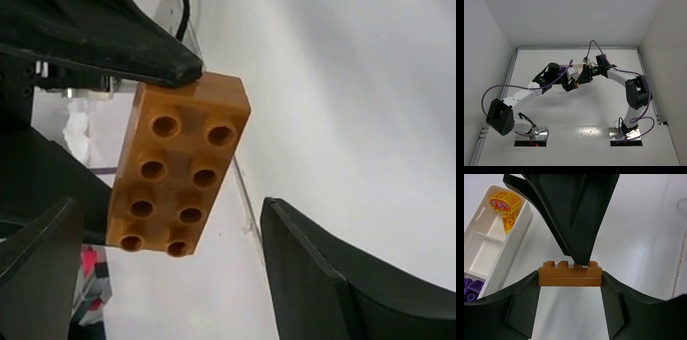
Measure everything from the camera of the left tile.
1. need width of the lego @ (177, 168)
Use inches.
The lego @ (177, 168): about 1.3 in.
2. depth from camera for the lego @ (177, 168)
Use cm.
14.8 cm from the camera.
